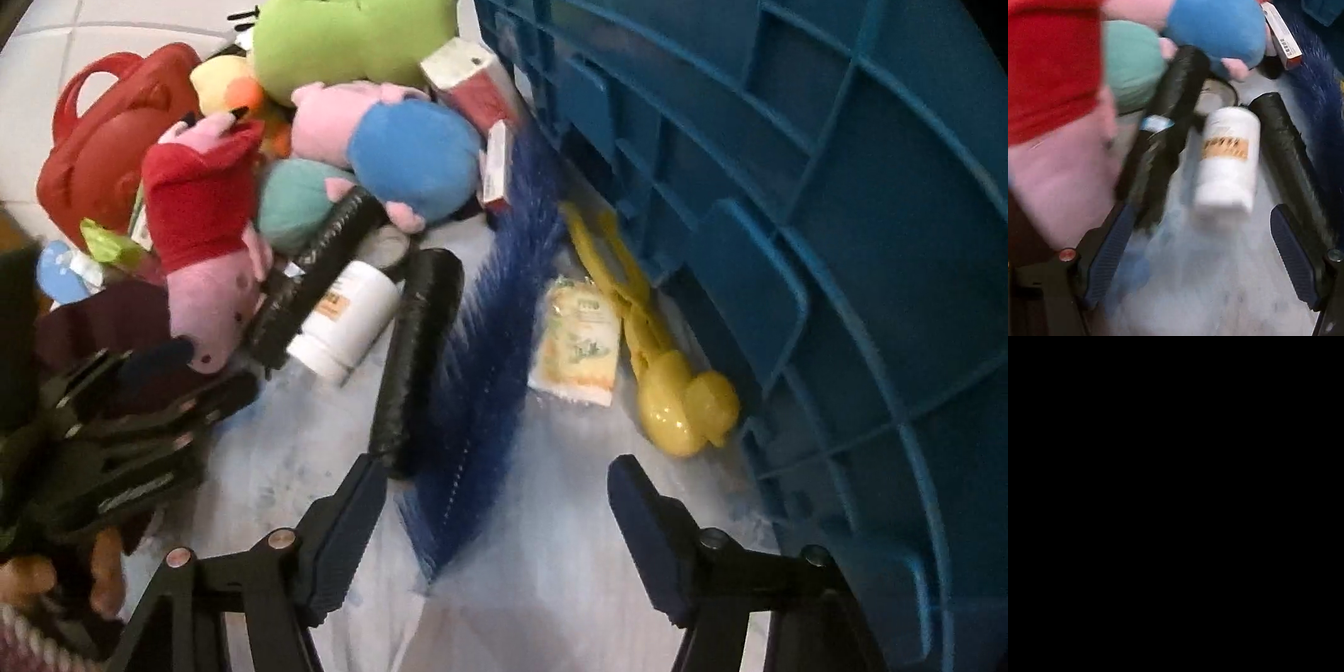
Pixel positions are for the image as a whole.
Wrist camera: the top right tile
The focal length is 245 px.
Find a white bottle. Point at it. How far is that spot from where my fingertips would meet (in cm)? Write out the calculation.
Where the fingertips would meet: pixel (1198, 206), depth ≈ 13.1 cm
White bottle: pixel (1228, 160), depth ≈ 16.2 cm
Ahead = object depth - fingertip depth = 16.2 - 13.1 = 3.1 cm
Right of the fingertips ≈ 2.0 cm
Down from the fingertips ≈ -2.3 cm
Straight-line distance = √(ahead² + right² + down²) = √(3.1² + 2.0² + (-2.3)²) = 4.3 cm
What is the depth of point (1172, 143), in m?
0.180
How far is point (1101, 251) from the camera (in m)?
0.077
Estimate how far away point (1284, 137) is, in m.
0.191
